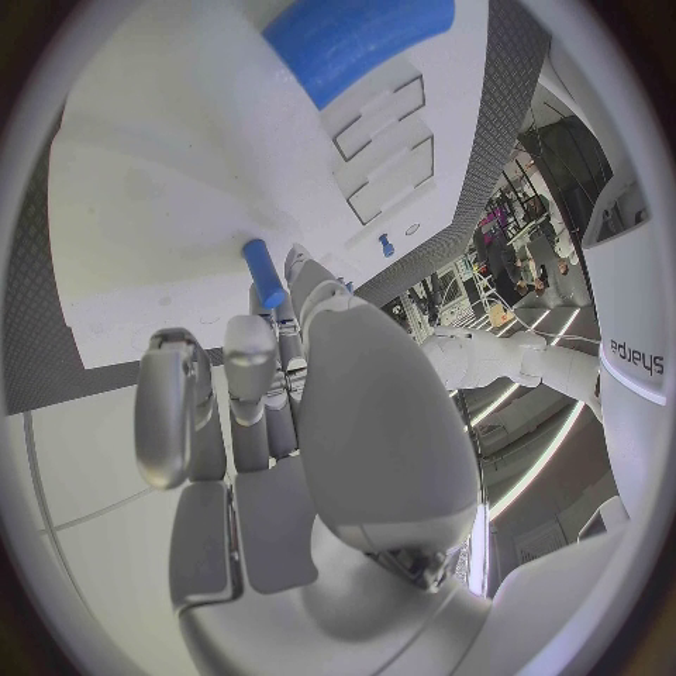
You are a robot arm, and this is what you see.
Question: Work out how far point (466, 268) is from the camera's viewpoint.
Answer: Approximately 288.8 cm.

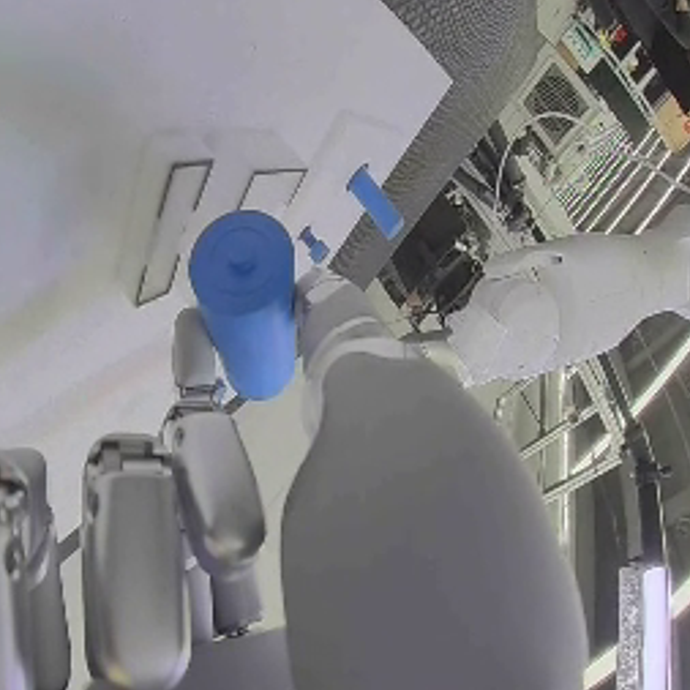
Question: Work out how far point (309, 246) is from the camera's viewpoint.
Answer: Approximately 25.5 cm.

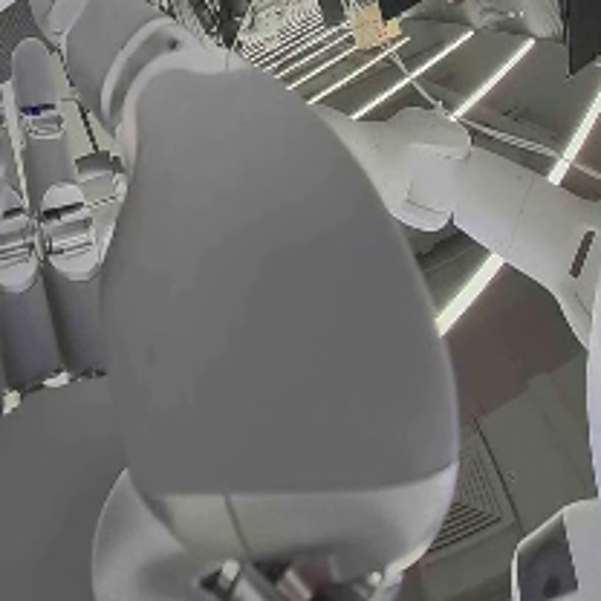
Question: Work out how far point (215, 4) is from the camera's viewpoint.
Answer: Approximately 63.4 cm.

